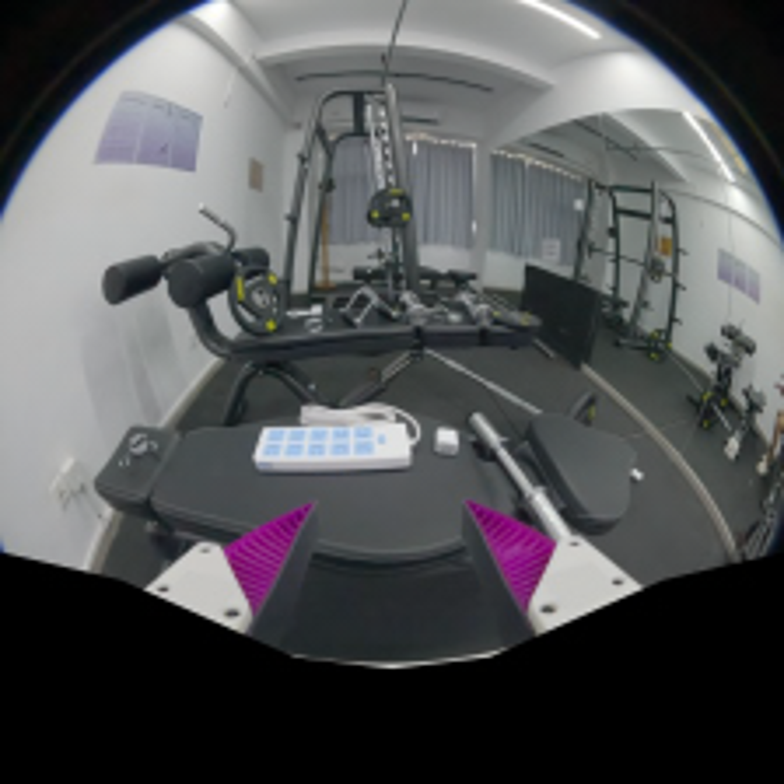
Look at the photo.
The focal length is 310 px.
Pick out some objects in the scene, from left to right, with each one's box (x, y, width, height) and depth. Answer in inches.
white power strip: [252, 424, 161, 48]; 22.4 in
grey curtain: [329, 136, 143, 112]; 145.8 in
white power adapter: [434, 427, 24, 28]; 23.4 in
grey curtain: [490, 154, 98, 112]; 156.0 in

